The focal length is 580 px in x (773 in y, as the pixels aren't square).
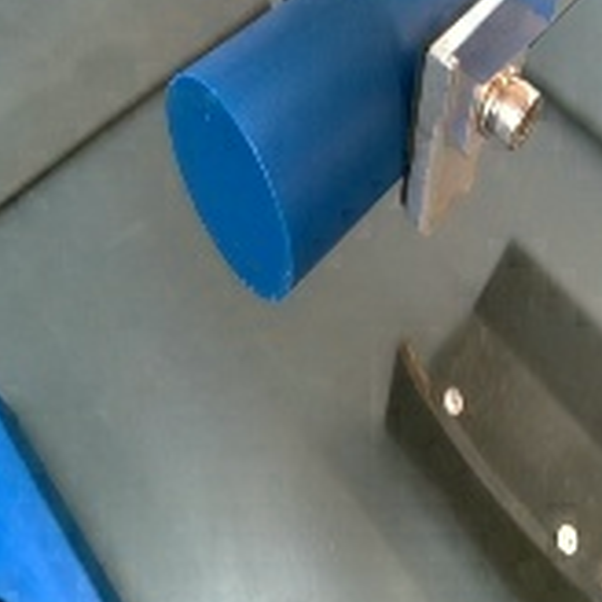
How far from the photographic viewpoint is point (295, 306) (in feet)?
1.171

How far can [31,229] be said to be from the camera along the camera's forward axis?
0.385 meters

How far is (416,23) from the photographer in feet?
0.394

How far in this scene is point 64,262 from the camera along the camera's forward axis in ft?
1.231

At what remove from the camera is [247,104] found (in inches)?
4.10

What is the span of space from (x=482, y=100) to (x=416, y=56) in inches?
0.82

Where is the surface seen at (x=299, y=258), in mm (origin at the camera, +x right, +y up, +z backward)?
(0, 6, -112)

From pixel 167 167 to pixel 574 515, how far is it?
29.9cm

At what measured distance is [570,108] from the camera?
398 mm

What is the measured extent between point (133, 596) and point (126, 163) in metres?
0.214

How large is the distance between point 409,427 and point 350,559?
0.059 metres

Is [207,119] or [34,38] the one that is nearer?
[207,119]

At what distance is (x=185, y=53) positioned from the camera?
1.405ft

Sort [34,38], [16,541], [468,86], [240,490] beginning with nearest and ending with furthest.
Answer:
1. [468,86]
2. [16,541]
3. [240,490]
4. [34,38]

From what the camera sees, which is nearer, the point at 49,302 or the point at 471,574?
the point at 471,574

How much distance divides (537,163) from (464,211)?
0.064 m

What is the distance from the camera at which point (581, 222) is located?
0.372m

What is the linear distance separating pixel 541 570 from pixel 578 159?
233mm

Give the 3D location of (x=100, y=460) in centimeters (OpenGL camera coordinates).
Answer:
(-10.9, -6.5, -32.6)

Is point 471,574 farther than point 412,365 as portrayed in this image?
Yes

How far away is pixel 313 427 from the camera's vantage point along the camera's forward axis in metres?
0.328

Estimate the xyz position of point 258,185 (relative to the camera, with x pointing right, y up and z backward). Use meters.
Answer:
(-0.008, 0.016, -0.107)

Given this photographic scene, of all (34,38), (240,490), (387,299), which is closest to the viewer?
(240,490)
